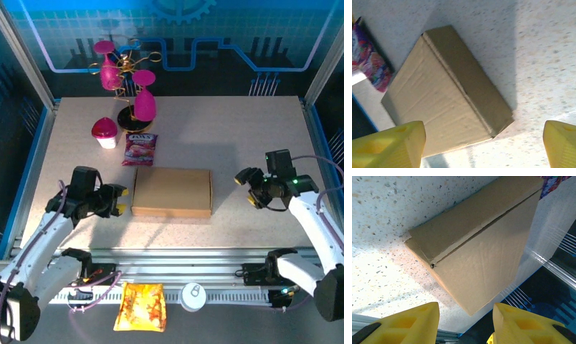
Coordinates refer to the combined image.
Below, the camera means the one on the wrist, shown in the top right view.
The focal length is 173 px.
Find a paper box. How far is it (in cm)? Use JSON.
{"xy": [441, 100], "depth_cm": 24.7}
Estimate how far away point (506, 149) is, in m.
0.288
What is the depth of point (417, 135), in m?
0.085
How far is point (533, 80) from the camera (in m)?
0.211
